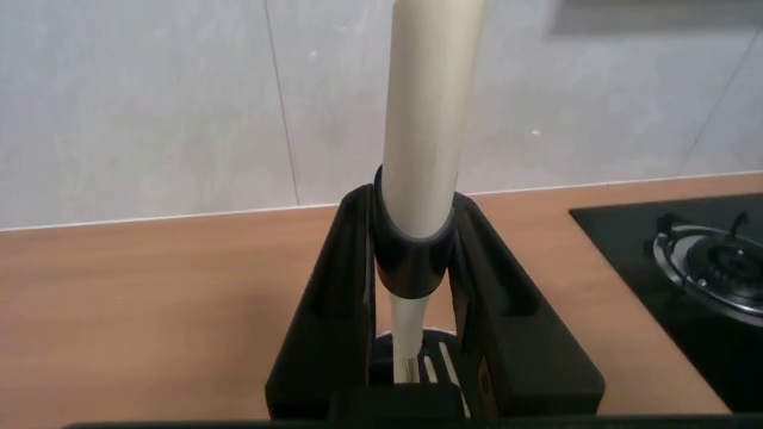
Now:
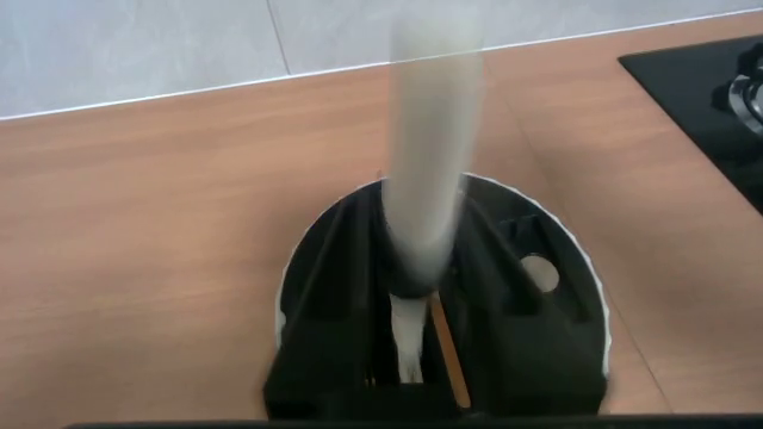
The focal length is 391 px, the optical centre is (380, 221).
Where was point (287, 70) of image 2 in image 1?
[297, 202]
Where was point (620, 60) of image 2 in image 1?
[570, 211]
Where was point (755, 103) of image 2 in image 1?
[673, 256]
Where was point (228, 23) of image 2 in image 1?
[253, 164]
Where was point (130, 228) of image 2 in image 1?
[150, 339]
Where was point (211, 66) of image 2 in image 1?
[233, 194]
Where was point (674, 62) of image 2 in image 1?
[610, 217]
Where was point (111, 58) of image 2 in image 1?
[149, 184]
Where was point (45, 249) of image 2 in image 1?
[70, 356]
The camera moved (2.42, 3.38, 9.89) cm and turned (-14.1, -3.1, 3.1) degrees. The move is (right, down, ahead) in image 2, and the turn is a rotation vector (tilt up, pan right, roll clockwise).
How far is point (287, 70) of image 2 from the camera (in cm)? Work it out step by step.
Match in image 1: (297, 202)
Lens distortion: small
Without the rotation = (297, 202) rotated by (14.1, 3.1, -3.1) degrees = (312, 107)
Parallax in y = 107 − 70 = 37 px
Pixels from centre = 107 − 221 = -114 px
Depth = (focal length × move down − pixels from centre × move ahead) ÷ parallax = (391 × 3.38 − (-114) × 9.89) ÷ 37 = (1321.58 − (-1127.46)) ÷ 37 = 2449.04 ÷ 37 = 66.2 cm
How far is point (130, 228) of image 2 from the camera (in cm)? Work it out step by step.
Match in image 1: (150, 339)
Lens distortion: small
Without the rotation = (150, 339) rotated by (14.1, 3.1, -3.1) degrees = (191, 248)
Parallax in x = 191 − 130 = 61 px
Pixels from centre = 191 − 380 = -189 px
Depth = (focal length × move right − pixels from centre × move ahead) ÷ parallax = (391 × 2.42 − (-189) × 9.89) ÷ 61 = (946.22 − (-1869.21)) ÷ 61 = 2815.43 ÷ 61 = 46.2 cm
